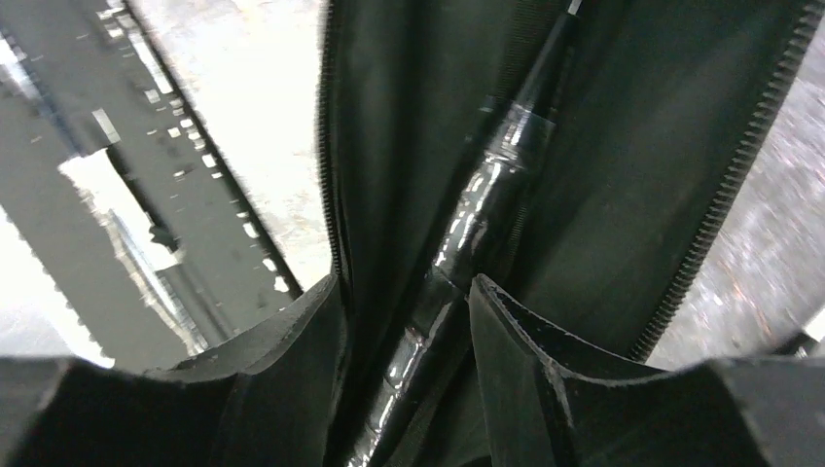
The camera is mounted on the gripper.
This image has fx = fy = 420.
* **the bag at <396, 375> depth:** 0.171 meters.
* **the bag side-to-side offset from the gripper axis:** Left by 0.004 meters.
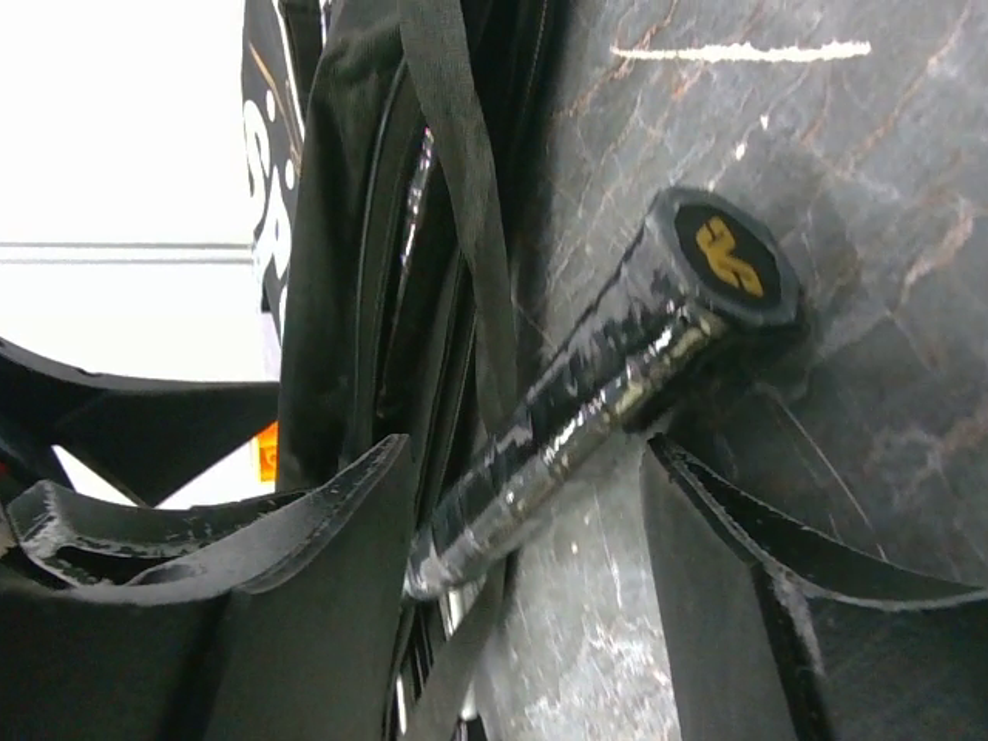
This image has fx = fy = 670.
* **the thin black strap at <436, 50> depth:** 0.171 meters.
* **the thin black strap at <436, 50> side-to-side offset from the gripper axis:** Left by 0.024 meters.
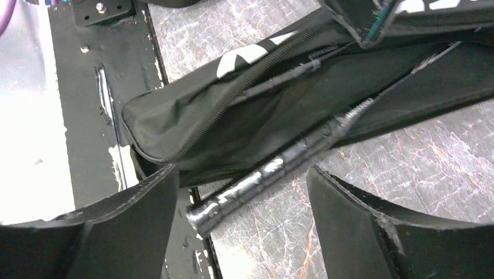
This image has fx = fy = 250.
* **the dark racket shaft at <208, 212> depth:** 0.220 meters.
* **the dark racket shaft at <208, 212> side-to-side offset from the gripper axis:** Left by 0.031 meters.
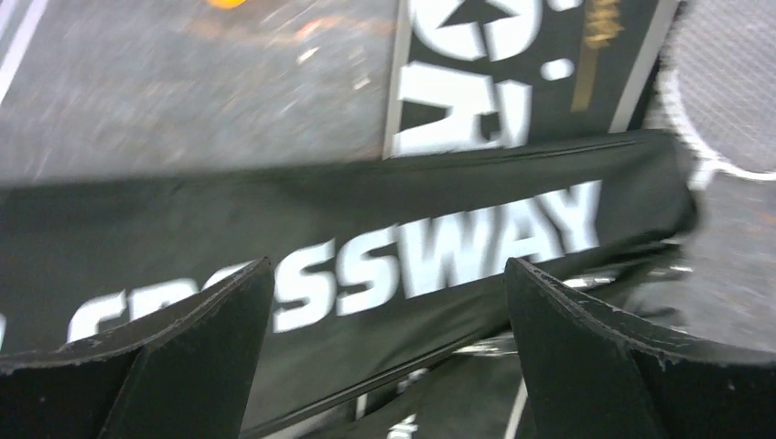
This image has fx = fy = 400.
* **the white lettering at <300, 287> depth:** 0.254 meters.
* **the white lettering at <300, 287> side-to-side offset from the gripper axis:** Left by 0.058 meters.
